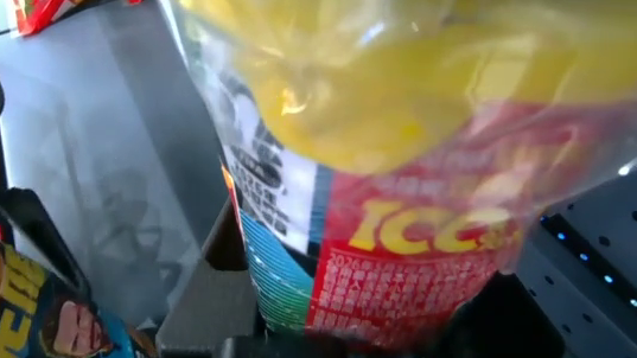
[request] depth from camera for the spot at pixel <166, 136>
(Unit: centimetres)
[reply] Around 34.6 cm.
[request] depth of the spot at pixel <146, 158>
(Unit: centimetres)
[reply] That's 33.2 cm.
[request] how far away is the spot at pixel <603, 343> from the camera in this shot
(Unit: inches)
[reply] Roughly 8.4 in from the viewpoint.
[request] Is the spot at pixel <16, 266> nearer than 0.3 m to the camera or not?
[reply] Yes.
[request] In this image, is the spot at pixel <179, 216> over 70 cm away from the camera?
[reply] No.
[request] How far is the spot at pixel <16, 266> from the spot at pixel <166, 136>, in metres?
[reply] Estimated: 0.228 m.
